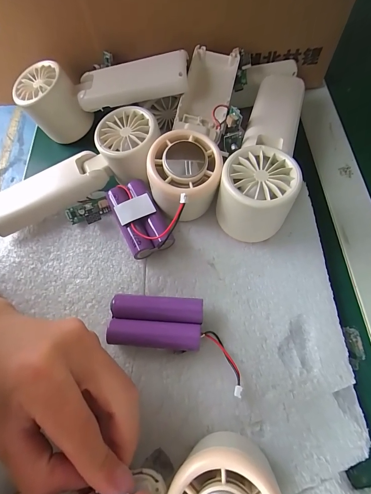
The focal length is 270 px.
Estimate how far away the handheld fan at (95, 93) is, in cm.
25.9
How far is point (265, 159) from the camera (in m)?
0.21
